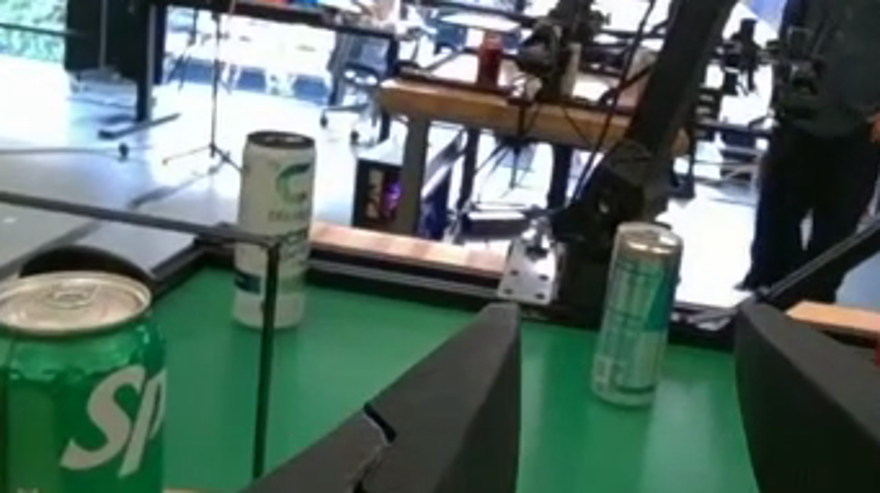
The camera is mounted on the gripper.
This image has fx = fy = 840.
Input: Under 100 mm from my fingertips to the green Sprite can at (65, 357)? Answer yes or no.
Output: no
